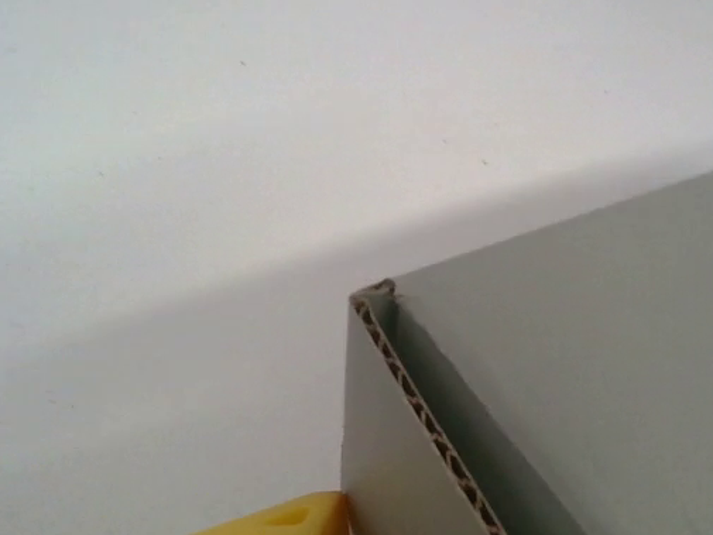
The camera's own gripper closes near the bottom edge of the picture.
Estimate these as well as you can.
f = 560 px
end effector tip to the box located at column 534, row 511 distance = 35 mm.
